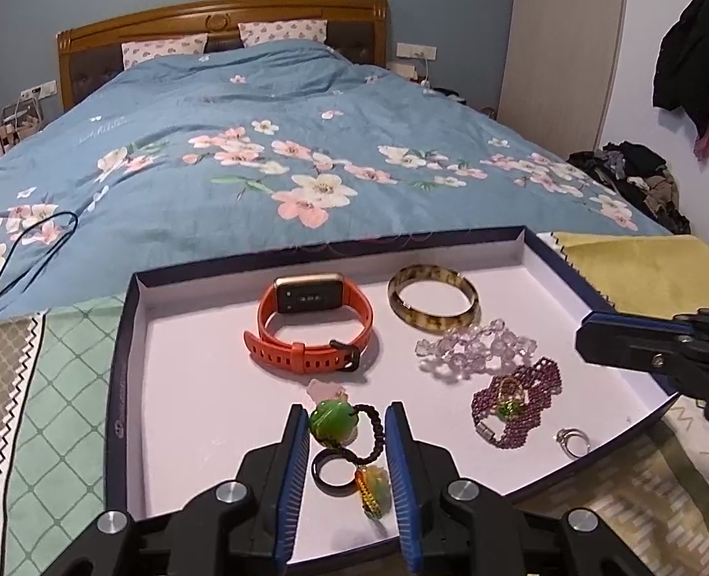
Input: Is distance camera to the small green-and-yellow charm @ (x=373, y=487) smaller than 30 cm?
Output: yes
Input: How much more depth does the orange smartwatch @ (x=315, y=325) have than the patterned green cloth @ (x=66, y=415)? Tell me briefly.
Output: Estimated 7.2 cm.
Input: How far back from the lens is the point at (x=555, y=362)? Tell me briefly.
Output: About 21.7 cm from the camera.
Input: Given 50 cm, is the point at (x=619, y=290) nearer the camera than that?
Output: yes
